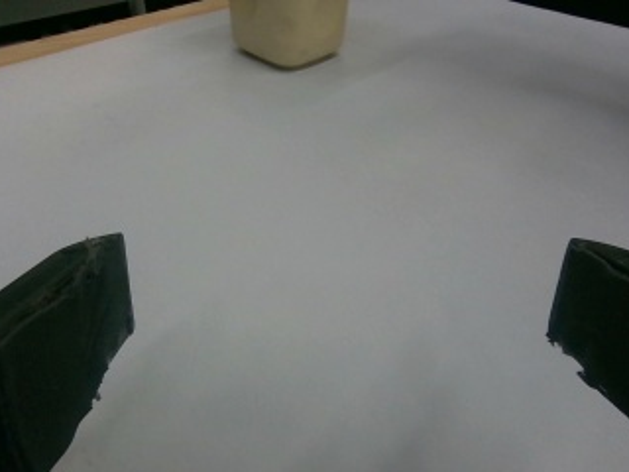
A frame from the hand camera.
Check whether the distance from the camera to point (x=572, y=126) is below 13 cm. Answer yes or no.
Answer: No.
